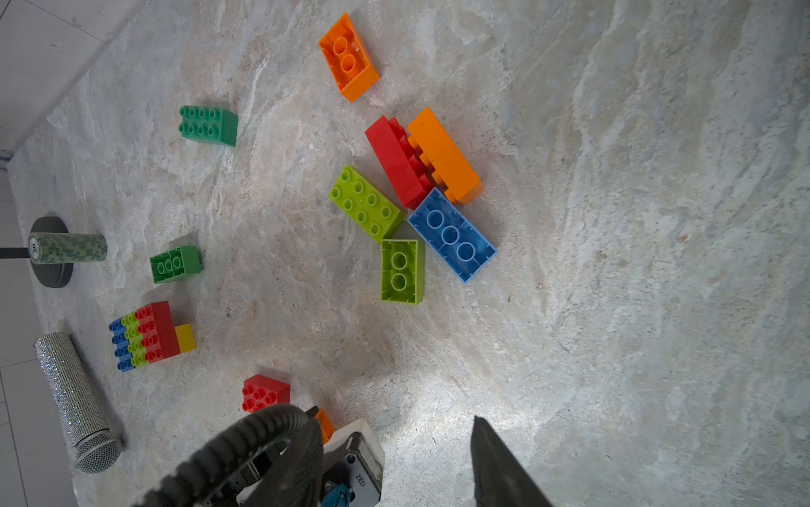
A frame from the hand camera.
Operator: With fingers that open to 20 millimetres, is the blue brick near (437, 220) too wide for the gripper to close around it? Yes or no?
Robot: yes
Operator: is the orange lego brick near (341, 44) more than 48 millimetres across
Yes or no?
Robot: no
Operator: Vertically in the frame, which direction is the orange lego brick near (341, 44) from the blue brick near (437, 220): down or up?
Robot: up
